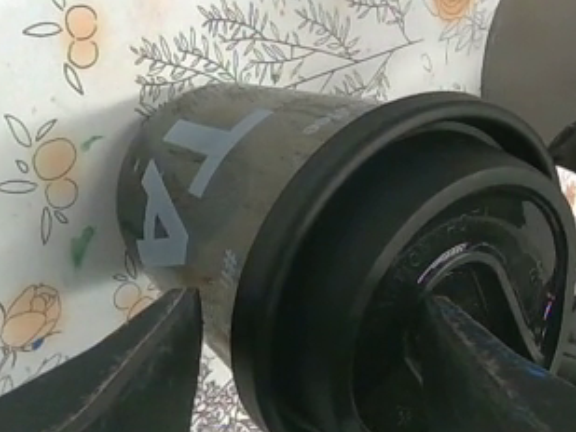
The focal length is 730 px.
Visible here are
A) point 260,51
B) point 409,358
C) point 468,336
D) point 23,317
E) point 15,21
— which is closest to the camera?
point 468,336

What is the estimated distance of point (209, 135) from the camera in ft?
0.598

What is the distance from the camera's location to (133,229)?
0.205 metres

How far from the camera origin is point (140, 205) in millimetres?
199

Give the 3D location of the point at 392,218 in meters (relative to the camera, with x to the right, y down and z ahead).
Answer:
(0.020, 0.001, 0.136)

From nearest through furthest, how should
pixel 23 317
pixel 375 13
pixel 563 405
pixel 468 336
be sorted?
pixel 563 405, pixel 468 336, pixel 23 317, pixel 375 13

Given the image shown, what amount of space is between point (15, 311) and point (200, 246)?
64mm

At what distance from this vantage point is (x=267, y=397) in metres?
0.145

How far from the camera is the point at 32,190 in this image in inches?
7.68

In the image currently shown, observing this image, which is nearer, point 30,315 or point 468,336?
point 468,336

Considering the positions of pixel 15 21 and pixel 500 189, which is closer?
pixel 500 189

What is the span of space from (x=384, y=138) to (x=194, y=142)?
0.059 m

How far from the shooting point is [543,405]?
8.7 cm

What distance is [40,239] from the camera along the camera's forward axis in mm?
200

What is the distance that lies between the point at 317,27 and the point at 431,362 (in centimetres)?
16.6

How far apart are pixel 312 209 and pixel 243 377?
0.037 metres

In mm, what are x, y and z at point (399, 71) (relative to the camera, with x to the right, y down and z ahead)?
(48, -62, 315)

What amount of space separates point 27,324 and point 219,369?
0.278 feet

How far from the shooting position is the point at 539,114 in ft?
1.192

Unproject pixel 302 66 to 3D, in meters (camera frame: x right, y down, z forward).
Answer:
(0.006, -0.054, 0.266)

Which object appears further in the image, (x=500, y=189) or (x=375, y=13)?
(x=375, y=13)

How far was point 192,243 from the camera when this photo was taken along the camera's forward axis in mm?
172

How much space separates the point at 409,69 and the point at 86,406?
0.851 feet
